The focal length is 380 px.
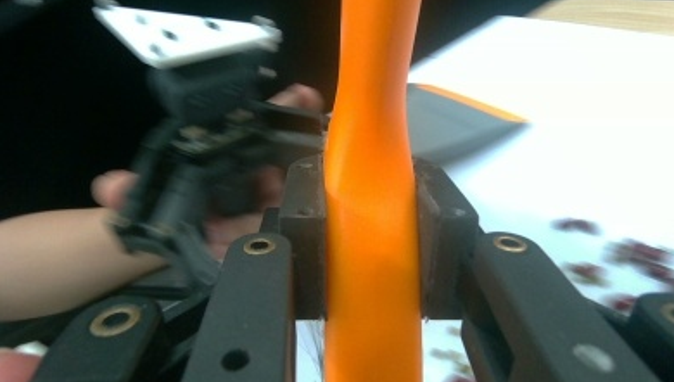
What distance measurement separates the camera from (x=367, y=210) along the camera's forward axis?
7.8cm

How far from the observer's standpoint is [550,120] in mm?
342

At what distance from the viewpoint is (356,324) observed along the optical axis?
3.06 inches

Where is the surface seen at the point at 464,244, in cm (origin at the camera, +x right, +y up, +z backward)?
(2.5, -1.1, -7.5)

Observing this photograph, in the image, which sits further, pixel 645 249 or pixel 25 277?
pixel 25 277

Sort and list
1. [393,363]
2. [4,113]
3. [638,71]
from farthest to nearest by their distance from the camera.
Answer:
1. [4,113]
2. [638,71]
3. [393,363]

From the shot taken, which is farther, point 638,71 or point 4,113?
point 4,113

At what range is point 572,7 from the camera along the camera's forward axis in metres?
0.49

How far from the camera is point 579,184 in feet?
0.91

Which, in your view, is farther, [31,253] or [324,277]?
[31,253]

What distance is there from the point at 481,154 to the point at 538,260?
0.30m

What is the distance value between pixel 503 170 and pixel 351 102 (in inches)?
11.16

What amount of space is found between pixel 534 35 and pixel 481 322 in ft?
1.64

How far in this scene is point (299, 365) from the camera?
0.856 feet

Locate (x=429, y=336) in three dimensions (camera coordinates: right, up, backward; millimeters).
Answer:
(59, -93, -240)

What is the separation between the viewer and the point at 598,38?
0.41m

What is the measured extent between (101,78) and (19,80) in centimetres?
17.8

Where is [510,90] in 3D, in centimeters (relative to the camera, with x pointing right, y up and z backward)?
(18.5, 10.7, -40.1)

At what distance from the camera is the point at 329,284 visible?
80mm

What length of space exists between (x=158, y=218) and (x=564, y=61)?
42.6 cm

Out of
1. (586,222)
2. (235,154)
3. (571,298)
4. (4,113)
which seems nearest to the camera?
(571,298)

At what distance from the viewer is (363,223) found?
7.8cm

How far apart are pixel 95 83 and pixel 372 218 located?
1.19 meters
